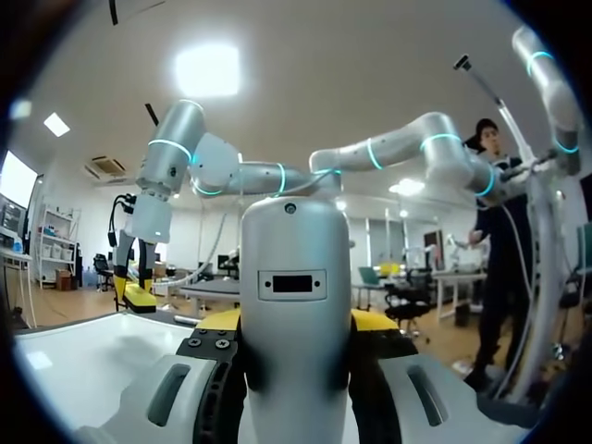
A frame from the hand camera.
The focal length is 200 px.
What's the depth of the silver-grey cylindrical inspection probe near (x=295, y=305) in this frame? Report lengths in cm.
7.0 centimetres.
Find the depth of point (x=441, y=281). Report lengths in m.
2.570 metres.
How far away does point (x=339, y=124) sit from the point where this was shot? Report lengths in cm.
223.7 centimetres.
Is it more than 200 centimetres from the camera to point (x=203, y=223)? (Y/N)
Y.
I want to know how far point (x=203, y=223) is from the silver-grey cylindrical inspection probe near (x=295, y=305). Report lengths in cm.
509.6 centimetres.
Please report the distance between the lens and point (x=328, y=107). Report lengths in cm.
195.7 centimetres.
